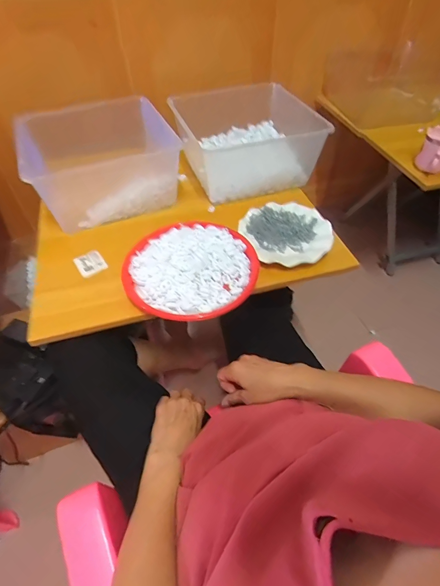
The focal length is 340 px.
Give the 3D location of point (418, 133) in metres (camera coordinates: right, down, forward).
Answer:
(0.475, -0.381, 0.792)

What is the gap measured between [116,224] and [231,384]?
15.62 inches

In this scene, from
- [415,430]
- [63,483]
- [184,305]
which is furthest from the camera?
[63,483]

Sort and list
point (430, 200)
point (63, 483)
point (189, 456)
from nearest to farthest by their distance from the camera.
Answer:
point (189, 456)
point (63, 483)
point (430, 200)

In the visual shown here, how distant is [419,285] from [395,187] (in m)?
0.336

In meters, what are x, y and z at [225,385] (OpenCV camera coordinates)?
(0.009, 0.140, 0.507)

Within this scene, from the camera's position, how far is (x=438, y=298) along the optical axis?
1.105 m

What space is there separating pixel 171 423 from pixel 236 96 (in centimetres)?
83.3

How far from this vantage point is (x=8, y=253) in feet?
3.709

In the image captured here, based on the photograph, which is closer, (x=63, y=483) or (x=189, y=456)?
(x=189, y=456)

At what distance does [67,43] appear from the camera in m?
0.887

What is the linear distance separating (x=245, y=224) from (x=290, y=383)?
1.113 ft

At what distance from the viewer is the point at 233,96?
90.0cm

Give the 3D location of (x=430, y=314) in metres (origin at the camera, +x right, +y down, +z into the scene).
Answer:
(0.721, 0.074, 1.137)

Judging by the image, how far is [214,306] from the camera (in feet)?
1.777

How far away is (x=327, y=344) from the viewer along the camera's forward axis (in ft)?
3.582

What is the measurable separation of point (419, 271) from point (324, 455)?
1.033 meters

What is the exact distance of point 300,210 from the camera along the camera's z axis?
26.95 inches

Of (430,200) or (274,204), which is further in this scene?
(430,200)

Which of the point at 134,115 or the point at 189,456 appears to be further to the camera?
the point at 134,115

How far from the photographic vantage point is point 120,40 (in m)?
0.896

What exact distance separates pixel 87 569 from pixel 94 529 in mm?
34

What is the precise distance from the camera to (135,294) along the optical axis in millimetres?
554
